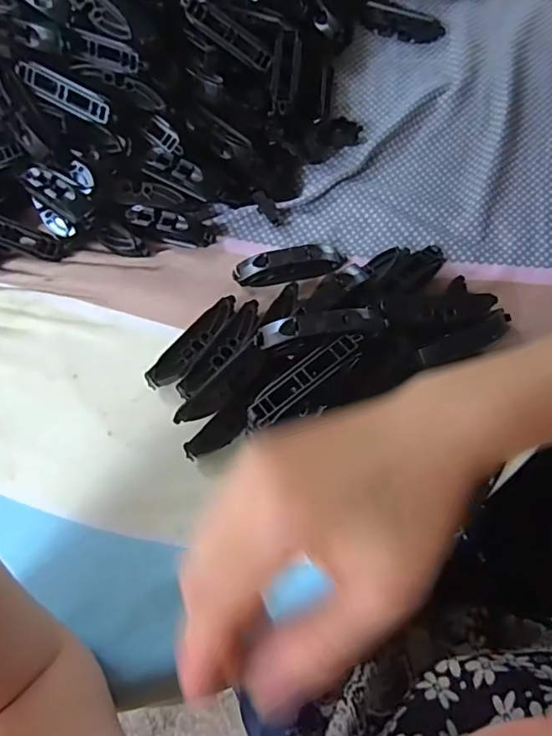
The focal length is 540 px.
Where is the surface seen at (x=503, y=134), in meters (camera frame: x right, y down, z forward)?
(0.184, -0.188, 0.416)

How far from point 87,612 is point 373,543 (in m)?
0.227

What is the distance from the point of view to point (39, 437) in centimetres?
37.4

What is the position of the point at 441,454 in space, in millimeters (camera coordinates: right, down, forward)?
(57, 29, 180)

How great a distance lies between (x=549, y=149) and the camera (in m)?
0.413

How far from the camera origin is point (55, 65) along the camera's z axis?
1.356 ft

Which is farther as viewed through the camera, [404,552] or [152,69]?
[152,69]

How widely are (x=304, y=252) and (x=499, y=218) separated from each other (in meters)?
0.150

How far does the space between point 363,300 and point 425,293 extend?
44 mm

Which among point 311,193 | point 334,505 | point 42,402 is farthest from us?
point 311,193

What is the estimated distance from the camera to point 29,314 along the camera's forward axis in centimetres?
41.0

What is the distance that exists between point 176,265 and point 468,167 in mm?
241

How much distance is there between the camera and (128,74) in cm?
40.9

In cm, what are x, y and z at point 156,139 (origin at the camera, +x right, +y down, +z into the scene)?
(-9.0, -17.7, 42.0)

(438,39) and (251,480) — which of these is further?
(438,39)

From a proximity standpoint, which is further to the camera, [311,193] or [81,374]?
[311,193]

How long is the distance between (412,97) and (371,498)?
1.315 ft

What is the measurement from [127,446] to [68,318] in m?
0.110

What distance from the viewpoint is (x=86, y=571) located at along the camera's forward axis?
0.333m

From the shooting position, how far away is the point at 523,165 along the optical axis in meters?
0.408

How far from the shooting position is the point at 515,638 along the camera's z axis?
0.413 meters

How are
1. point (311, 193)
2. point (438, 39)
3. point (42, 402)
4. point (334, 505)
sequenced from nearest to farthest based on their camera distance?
point (334, 505)
point (42, 402)
point (311, 193)
point (438, 39)

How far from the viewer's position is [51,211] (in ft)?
1.390
